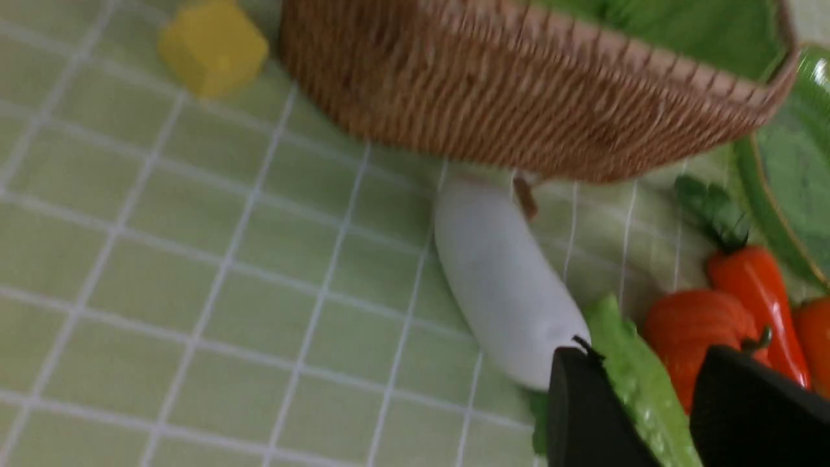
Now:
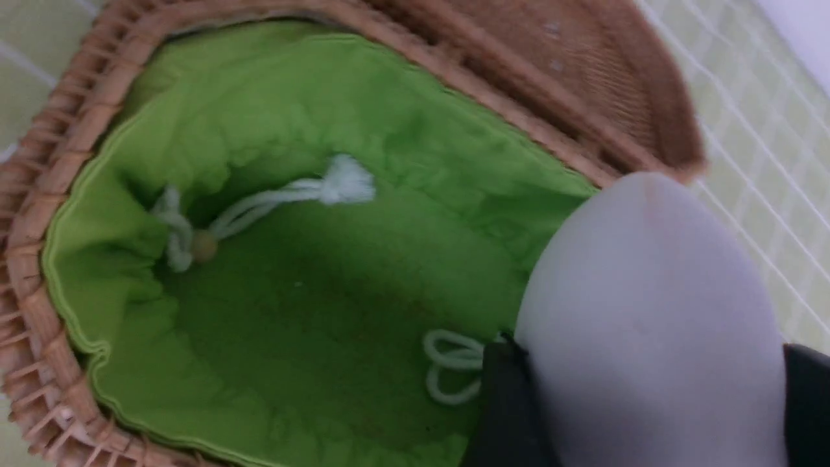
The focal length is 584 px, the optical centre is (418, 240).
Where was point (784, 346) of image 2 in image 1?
on the gripper
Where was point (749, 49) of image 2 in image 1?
out of view
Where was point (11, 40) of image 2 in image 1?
out of view
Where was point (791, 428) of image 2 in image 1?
on the gripper
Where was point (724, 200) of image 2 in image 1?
out of view
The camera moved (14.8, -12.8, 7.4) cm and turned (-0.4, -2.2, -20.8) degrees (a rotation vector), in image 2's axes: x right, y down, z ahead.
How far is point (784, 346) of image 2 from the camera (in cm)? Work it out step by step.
Match in image 1: it moves with the camera, so can't triangulate
Depth by eye ≈ 11.4 cm
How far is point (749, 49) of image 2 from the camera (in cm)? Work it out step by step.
Match in image 1: out of view, so can't triangulate
Depth by eye ≈ 49.0 cm
